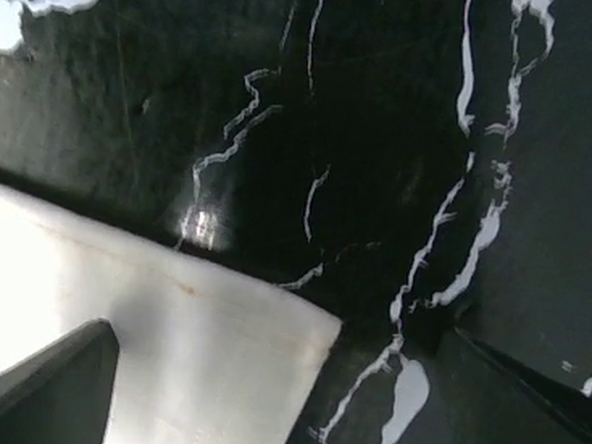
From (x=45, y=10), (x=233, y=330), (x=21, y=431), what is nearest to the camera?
(x=21, y=431)

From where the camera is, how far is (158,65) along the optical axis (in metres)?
0.13

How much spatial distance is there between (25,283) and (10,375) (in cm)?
4.6

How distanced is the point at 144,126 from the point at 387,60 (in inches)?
2.10

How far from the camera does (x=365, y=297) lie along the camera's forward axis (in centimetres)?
14.9

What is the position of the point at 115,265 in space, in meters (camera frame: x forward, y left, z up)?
(0.147, 0.043, -0.010)

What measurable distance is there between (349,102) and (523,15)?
0.125ft

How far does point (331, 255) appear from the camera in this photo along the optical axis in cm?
14.6

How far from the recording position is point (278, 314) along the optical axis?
5.90 inches

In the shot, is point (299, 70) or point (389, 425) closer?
point (299, 70)

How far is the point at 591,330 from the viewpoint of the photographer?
0.490 ft

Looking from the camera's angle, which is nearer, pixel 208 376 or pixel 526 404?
pixel 526 404

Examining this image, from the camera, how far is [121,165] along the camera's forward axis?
0.14 m

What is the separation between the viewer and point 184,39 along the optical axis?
0.434ft

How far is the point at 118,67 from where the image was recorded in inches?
5.28

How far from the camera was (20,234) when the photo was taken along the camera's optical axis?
0.14 m

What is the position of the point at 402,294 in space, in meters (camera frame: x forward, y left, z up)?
(0.148, -0.025, -0.017)

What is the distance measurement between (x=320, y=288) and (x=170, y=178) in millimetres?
43

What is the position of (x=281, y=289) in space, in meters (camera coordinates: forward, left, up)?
(0.148, 0.004, -0.016)

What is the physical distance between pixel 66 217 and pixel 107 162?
17 millimetres

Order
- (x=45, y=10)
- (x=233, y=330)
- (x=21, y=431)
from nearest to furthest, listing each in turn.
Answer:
1. (x=21, y=431)
2. (x=45, y=10)
3. (x=233, y=330)

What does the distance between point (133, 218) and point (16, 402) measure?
0.06 m

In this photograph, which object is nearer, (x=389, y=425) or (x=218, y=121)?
(x=218, y=121)
